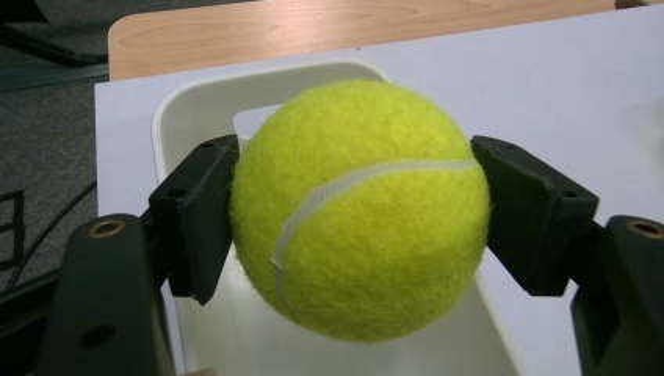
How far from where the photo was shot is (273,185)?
8.2 cm

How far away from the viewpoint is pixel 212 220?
0.085m

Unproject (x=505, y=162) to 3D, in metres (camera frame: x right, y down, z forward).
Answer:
(0.046, -0.007, 0.090)

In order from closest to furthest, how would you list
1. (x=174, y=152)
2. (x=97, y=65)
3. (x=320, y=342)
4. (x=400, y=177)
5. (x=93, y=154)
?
(x=400, y=177) → (x=174, y=152) → (x=320, y=342) → (x=93, y=154) → (x=97, y=65)

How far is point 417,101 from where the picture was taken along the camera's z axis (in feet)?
0.293

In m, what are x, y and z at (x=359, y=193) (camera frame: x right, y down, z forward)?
(0.006, 0.001, 0.074)

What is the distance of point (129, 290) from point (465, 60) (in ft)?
1.014

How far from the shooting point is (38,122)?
3.271ft

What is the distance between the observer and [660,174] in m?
0.258

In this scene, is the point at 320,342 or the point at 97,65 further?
the point at 97,65

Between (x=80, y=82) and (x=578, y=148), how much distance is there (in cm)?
131.8

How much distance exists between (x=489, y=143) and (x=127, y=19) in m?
0.346

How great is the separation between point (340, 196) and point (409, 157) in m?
0.018

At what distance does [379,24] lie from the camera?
33.8cm

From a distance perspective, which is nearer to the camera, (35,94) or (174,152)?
(174,152)

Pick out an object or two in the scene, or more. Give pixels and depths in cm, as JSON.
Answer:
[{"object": "yellow tennis ball", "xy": [359, 212], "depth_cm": 7.4}, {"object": "bin", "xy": [194, 110], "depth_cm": 14.6}]

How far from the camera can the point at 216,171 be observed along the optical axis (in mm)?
89

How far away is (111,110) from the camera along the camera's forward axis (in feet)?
0.804
